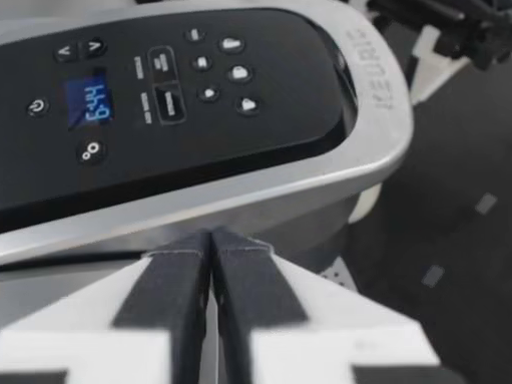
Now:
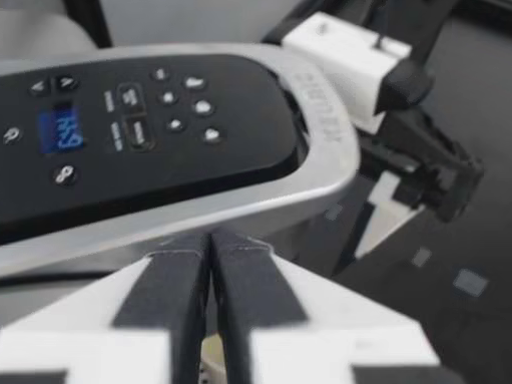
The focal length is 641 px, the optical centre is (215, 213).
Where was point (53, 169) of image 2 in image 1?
[79, 146]
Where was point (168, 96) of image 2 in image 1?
[202, 61]
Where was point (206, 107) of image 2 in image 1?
[243, 73]
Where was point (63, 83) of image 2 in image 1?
[91, 47]
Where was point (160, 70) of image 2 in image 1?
[194, 30]
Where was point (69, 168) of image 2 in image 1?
[96, 145]
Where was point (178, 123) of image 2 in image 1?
[212, 92]
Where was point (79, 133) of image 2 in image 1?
[107, 104]
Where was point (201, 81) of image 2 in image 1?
[239, 43]
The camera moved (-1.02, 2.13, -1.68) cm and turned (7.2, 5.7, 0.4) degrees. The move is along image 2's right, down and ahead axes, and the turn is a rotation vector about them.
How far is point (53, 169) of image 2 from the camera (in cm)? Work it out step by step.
Same point in image 1: (79, 146)
Lens distortion: small
With the camera's turn undone = (79, 146) rotated by (-7.2, -5.7, -0.4) degrees = (11, 227)
Parallax in y = 227 − 169 = 58 px
Pixels from centre = 227 − 213 = 14 px
Depth = (focal length × move down − pixels from centre × move ahead) ÷ parallax = (641 × 2.13 − 14 × (-1.68)) ÷ 58 = (1365.33 − (-23.52)) ÷ 58 = 1388.85 ÷ 58 = 23.9 cm
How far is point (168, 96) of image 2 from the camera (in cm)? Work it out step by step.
Same point in image 1: (202, 61)
Lens distortion: small
With the camera's turn undone = (202, 61) rotated by (-7.2, -5.7, -0.4) degrees = (138, 144)
Parallax in y = 144 − 96 = 48 px
Pixels from centre = 144 − 213 = -69 px
Depth = (focal length × move down − pixels from centre × move ahead) ÷ parallax = (641 × 2.13 − (-69) × (-1.68)) ÷ 48 = (1365.33 − 115.92) ÷ 48 = 1249.41 ÷ 48 = 26.0 cm
